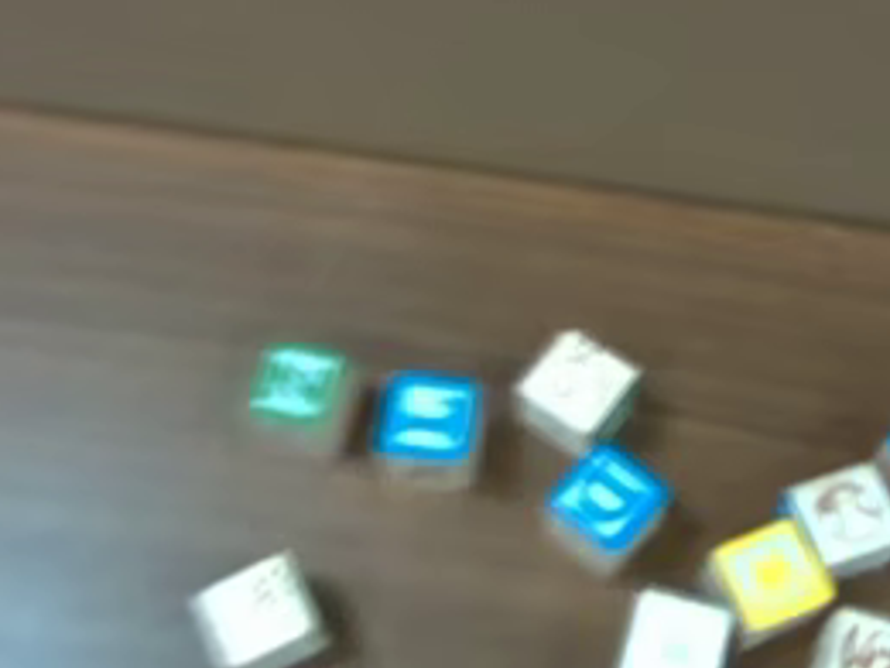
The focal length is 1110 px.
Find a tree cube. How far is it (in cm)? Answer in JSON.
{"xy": [874, 652], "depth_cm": 35.0}
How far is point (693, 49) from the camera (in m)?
0.387
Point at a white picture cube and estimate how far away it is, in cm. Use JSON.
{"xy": [573, 392], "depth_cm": 39.6}
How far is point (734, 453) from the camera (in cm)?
41.4
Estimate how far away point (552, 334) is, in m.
0.440
